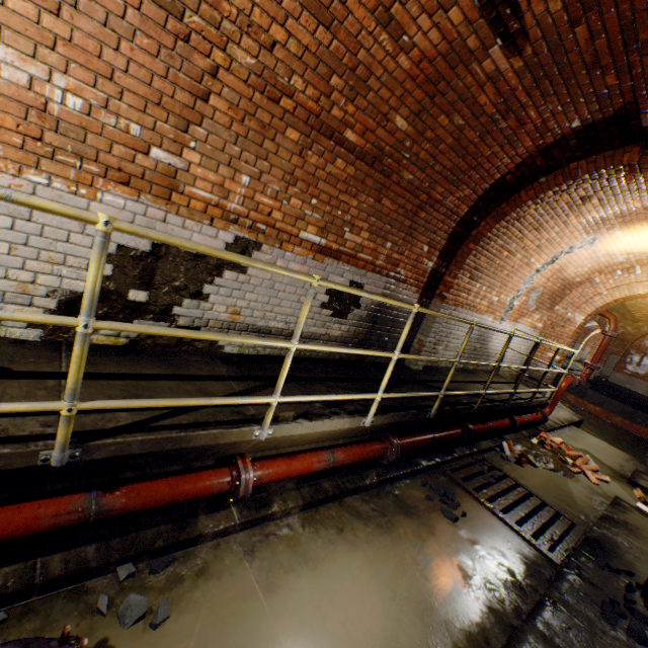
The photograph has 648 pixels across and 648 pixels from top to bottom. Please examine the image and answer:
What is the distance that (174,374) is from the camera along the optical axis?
284 cm

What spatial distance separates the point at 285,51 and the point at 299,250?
1760 mm

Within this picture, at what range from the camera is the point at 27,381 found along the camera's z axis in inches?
83.6

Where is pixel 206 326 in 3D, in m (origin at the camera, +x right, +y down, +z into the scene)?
(-1.25, 0.03, 3.44)

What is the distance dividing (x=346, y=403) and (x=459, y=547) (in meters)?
1.92

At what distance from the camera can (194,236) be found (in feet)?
9.89

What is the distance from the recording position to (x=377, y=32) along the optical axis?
2.65m

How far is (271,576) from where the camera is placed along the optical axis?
2469 millimetres

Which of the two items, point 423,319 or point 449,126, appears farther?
point 423,319

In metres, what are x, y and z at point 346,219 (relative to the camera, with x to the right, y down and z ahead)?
(0.28, -1.27, 3.91)

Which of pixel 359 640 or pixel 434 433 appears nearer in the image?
pixel 359 640

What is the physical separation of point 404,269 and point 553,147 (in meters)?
2.32

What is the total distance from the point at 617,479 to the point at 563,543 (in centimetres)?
439

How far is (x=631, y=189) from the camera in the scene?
4.86 meters

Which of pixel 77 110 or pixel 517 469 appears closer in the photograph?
pixel 77 110

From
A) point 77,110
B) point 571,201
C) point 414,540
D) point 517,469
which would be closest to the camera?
point 77,110

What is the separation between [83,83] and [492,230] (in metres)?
5.16

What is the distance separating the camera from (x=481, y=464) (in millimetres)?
5324

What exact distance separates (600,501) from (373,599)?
5450 millimetres

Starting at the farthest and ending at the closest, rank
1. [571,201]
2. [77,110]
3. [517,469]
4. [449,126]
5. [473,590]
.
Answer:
[517,469]
[571,201]
[449,126]
[473,590]
[77,110]

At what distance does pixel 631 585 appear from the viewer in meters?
3.43

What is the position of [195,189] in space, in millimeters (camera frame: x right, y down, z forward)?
(-1137, -1190, 2875)

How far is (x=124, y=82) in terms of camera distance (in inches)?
90.9
